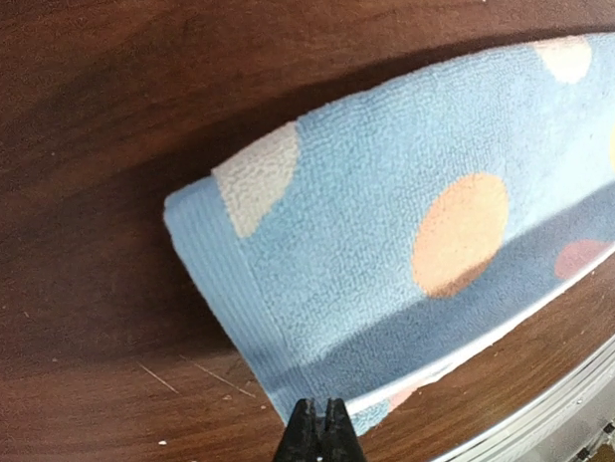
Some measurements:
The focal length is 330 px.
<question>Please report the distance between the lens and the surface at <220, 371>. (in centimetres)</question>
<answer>I'd say 11.1 cm.</answer>
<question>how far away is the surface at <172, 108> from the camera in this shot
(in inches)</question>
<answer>The surface at <172, 108> sits about 3.1 in away.</answer>
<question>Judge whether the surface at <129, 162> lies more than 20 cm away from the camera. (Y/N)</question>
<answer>N</answer>
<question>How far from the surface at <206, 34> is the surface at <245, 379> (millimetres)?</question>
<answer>Best guess: 113 mm.</answer>
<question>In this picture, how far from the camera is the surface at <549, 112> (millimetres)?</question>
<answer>About 100 mm from the camera.</answer>
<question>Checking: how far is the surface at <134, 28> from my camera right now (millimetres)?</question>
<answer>About 67 mm from the camera.</answer>
